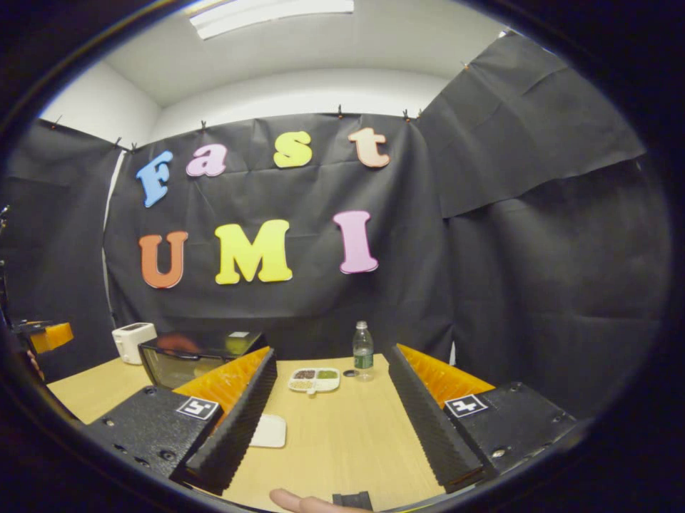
Prompt: Give me the depth of the point at [283, 168]. Answer in cm.
Response: The depth is 101.4 cm.

Prompt: how far away is the point at [502, 169] from the camera in this shot
Answer in cm.
Response: 61.5 cm, roughly.

Prompt: Estimate the camera's range to the point at [141, 282]. Answer in cm.
Response: Roughly 84.9 cm from the viewpoint.

Prompt: Please determine how far apart the point at [186, 116] and the point at [141, 282] are. Answer in cm.
Response: Best guess: 189.2 cm.

Prompt: How much is the distance from the point at [406, 154] to the point at [369, 131], in cm?
Response: My estimate is 25.7 cm.

Prompt: More than 70 cm between the camera and the point at [186, 116]? Reply YES or NO.
Response: YES

Prompt: Depth of the point at [406, 154] from the viewer, in cm?
Response: About 106.0 cm from the camera.

Prompt: Tell me how far into the scene the point at [407, 308] sits, measured from the camera. Answer in cm.
Response: 95.6 cm.

